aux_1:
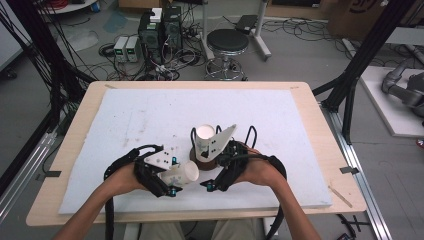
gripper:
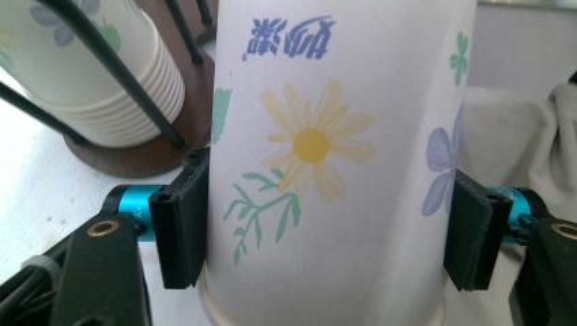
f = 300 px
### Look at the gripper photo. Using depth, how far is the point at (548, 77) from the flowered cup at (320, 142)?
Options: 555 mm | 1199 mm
555 mm

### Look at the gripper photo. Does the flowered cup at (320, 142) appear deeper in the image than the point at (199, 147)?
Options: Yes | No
No

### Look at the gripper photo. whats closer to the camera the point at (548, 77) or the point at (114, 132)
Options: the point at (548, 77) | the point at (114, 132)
the point at (114, 132)

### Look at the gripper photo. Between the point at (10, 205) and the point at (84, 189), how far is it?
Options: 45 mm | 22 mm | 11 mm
45 mm

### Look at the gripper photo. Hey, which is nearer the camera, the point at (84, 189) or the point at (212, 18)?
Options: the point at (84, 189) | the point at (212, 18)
the point at (84, 189)

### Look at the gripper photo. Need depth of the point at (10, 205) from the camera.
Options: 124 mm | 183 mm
183 mm

